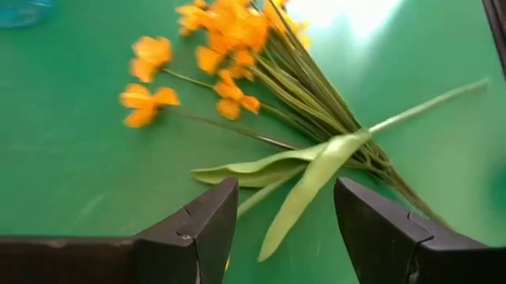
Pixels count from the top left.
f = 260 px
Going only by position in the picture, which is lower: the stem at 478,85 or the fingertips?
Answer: the fingertips
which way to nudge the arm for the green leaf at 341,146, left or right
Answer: right
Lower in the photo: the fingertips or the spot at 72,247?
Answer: the spot at 72,247
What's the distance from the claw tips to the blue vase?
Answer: 23.5 cm
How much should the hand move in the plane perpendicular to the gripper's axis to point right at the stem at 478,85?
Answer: 21.9 cm right, 2.3 cm up
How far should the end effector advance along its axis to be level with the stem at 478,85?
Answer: 17.0 cm
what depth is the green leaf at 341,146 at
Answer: 16.6 cm
